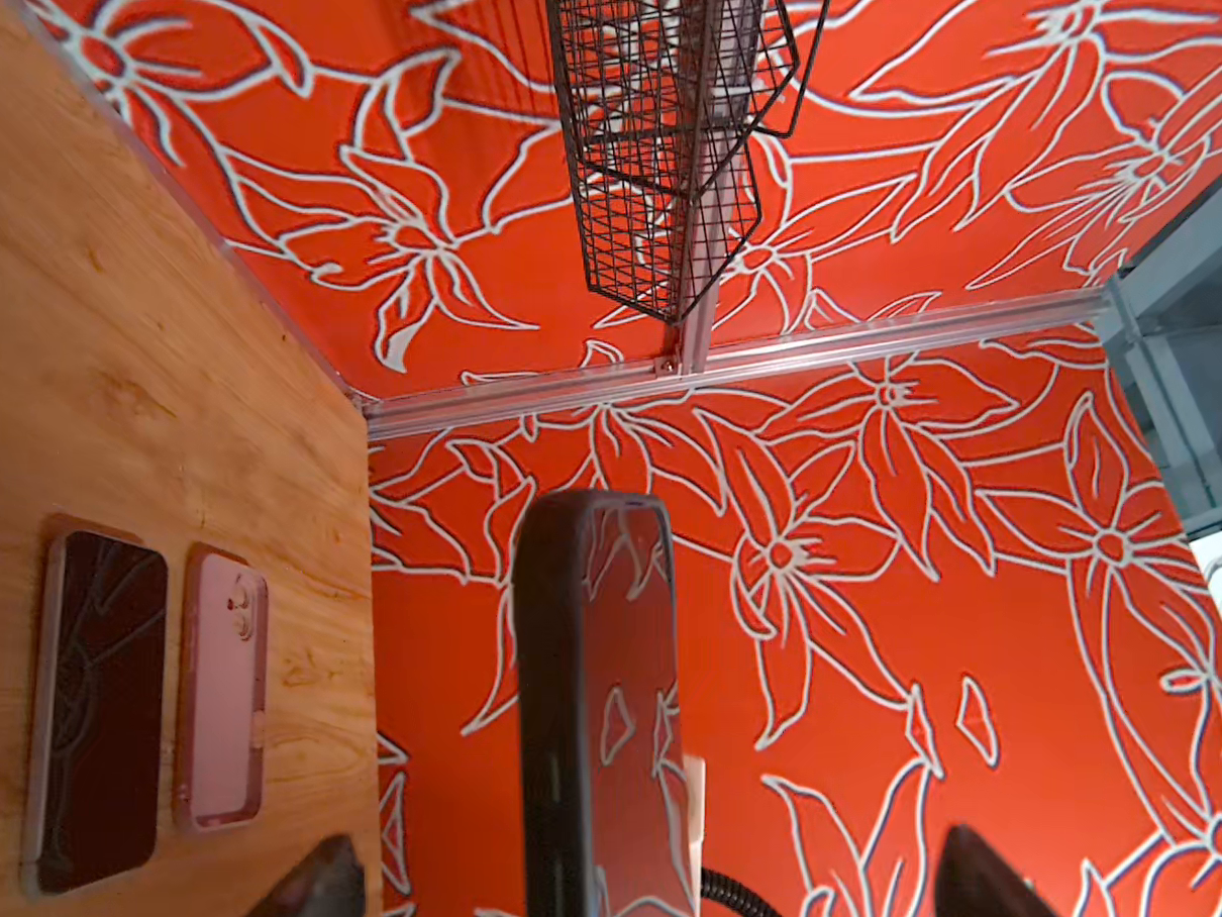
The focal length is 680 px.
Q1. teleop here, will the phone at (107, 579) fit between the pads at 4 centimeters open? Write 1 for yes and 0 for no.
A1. 0

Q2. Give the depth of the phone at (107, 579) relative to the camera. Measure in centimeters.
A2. 33.2 centimeters

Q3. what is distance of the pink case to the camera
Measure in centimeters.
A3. 43.6 centimeters

